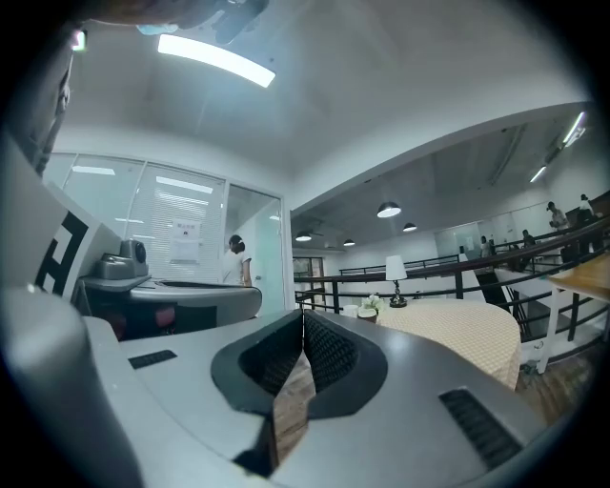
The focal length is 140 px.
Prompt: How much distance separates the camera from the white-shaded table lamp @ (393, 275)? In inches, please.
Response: 36.1

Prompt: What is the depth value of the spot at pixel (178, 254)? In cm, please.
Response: 120.6

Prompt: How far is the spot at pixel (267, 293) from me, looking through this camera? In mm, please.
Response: 2328

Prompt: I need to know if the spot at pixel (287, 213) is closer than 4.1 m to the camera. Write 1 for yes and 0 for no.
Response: 1

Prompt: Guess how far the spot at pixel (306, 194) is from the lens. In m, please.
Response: 2.192

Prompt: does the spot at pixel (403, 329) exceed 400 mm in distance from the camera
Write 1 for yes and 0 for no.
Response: 1

